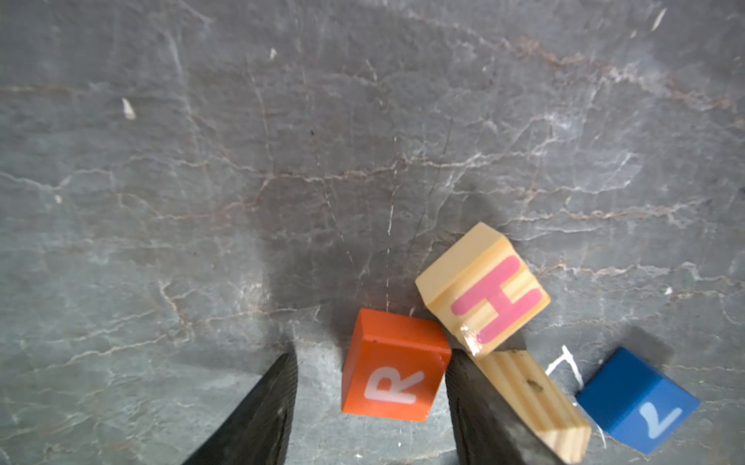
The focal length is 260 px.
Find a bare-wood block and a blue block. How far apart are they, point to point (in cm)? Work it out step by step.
Bare-wood block: pixel (532, 398), depth ≈ 8.5 cm
Blue block: pixel (636, 400), depth ≈ 10.0 cm
Gap in the image plane ≈ 5.0 cm
Depth gap = 10.0 - 8.5 = 1.5 cm
Straight-line distance = √(gap in the image plane² + depth gap²) = √(5.0² + 1.5²) = 5.2 cm
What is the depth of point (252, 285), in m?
0.086
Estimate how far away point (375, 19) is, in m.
0.069
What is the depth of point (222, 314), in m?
0.088
